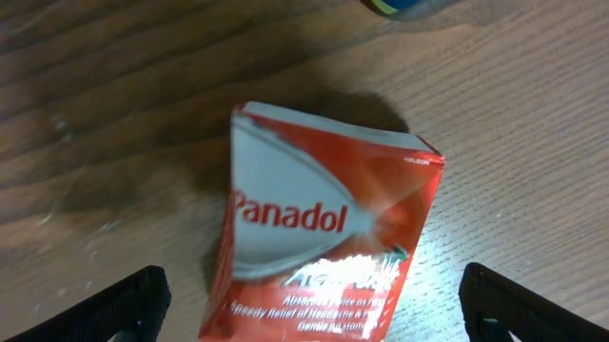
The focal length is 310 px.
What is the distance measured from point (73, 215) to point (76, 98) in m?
0.046

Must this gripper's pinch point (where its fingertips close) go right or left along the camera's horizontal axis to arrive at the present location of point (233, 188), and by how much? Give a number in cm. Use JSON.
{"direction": "left", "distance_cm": 2.1}

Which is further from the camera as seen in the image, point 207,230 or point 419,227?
point 207,230

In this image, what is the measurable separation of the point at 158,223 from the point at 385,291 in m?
0.093

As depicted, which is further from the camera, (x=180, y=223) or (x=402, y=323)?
(x=402, y=323)

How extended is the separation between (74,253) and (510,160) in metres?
0.192

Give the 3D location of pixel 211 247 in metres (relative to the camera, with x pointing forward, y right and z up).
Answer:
(0.132, -0.041, -0.032)

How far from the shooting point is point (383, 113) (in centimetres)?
12.6

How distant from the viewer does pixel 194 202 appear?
0.414 ft

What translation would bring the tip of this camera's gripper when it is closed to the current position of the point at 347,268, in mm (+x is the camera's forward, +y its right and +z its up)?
(6, 14, 2)

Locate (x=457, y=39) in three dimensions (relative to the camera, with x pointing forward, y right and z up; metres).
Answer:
(0.122, 0.060, 0.053)

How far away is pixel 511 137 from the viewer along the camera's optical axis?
0.136 metres

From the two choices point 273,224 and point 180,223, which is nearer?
point 273,224

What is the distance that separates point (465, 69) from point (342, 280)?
98 millimetres

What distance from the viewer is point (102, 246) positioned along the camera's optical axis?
12.6 centimetres

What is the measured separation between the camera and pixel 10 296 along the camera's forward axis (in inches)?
5.00

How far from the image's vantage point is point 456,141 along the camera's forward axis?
0.133 m

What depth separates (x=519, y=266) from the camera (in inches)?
6.09

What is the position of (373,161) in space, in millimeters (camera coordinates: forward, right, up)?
(97, 21, 3)

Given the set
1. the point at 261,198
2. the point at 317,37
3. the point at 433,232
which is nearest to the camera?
the point at 261,198

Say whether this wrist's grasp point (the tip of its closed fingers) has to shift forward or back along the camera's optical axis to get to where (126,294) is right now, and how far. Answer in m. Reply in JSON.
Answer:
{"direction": "back", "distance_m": 0.020}

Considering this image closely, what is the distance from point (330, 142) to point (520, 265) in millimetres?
130

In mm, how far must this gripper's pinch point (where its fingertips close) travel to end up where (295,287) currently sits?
6

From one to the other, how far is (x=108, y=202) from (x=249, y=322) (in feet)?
0.243

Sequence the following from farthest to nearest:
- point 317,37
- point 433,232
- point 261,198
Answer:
point 433,232, point 317,37, point 261,198

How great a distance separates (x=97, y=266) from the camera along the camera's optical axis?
12.8 centimetres

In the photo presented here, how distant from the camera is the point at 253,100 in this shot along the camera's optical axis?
11.9cm
